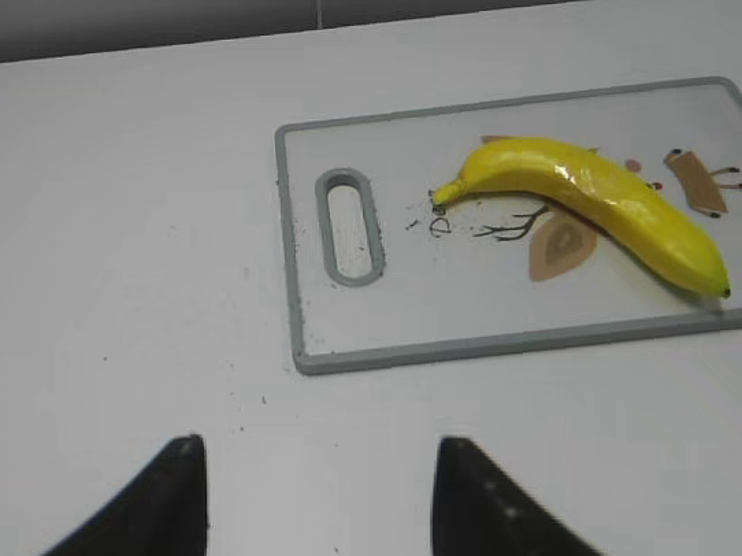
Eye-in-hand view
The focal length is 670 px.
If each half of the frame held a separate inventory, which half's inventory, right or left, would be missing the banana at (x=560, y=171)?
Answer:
Left.
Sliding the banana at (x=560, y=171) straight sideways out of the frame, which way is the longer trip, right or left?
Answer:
Left.
